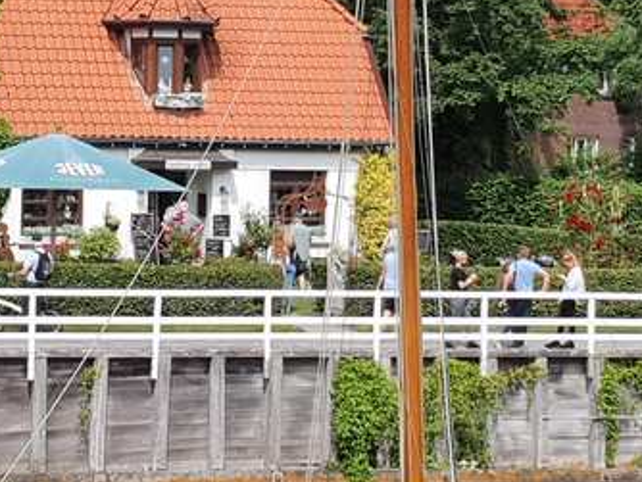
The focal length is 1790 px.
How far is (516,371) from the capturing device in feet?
86.2

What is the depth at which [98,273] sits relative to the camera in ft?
97.4

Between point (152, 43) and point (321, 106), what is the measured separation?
3982mm

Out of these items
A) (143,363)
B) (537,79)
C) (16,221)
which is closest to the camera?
(143,363)

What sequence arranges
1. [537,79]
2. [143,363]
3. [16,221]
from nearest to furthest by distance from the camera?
[143,363]
[16,221]
[537,79]

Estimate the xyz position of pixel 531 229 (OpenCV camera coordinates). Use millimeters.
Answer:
(4721, -264, 40443)

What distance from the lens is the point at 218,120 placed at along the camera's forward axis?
127 feet

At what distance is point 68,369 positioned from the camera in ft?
81.3

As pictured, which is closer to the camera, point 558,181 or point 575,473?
point 575,473

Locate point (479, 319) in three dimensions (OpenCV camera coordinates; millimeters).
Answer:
(2281, 1131, 25985)

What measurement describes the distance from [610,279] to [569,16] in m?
17.5

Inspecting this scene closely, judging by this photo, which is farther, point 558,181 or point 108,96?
point 558,181

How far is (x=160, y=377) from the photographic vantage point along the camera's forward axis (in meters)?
25.0

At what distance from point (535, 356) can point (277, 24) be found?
53.9 feet

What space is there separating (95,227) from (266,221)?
4.16 metres

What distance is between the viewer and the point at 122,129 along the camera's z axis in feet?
124

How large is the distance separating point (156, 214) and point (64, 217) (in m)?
1.89

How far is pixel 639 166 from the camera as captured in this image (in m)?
51.1

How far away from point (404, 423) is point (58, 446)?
10.7 metres

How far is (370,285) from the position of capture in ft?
105

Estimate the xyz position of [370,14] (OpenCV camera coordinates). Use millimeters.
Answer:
(1203, -5560, 43827)

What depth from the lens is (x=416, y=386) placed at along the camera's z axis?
49.2 feet

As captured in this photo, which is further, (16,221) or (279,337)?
(16,221)
